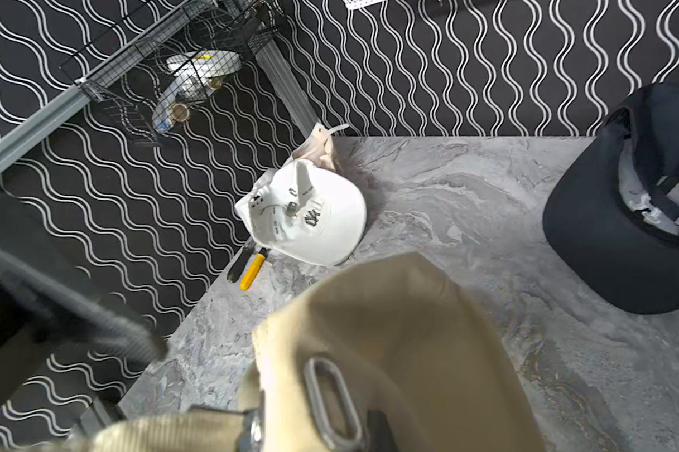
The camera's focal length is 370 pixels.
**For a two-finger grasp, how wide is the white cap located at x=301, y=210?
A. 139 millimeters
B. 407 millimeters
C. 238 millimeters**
C. 238 millimeters

